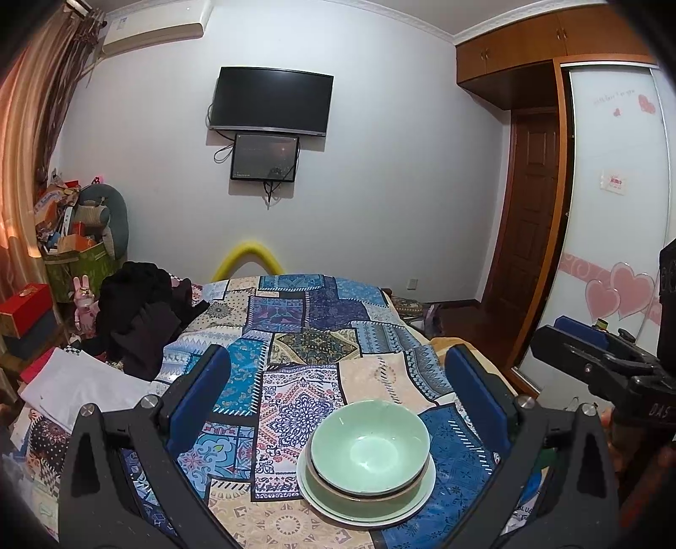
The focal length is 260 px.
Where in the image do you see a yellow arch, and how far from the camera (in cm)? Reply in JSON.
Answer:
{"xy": [247, 249], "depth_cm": 155.7}

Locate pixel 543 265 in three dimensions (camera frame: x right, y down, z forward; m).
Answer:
(1.114, -0.042, 1.089)

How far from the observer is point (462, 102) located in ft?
5.36

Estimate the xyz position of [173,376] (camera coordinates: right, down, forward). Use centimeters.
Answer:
(-41.5, 26.1, 52.2)

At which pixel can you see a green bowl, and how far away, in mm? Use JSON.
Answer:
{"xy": [369, 444], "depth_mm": 299}

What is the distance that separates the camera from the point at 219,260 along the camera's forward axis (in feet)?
5.10

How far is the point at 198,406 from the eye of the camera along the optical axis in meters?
0.07

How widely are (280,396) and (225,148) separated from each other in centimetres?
144.7

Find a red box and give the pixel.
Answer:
(25, 308)

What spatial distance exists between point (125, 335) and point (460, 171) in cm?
229.1

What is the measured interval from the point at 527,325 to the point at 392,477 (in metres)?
1.40

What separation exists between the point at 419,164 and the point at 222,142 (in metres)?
1.36

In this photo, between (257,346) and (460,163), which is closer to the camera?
(257,346)

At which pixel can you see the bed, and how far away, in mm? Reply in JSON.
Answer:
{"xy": [304, 338], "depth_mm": 657}

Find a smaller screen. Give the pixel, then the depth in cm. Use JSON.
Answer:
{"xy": [264, 157], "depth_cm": 136.5}

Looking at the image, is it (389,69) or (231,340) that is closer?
(231,340)

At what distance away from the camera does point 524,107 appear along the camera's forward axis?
4.895 ft

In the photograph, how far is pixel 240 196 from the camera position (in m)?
1.47

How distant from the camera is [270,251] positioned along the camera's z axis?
5.359 ft

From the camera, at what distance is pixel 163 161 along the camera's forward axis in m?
1.24

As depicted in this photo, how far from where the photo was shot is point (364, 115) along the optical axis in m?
1.50

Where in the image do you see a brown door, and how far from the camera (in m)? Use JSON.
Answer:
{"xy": [527, 211], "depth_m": 1.717}

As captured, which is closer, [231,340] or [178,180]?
[231,340]
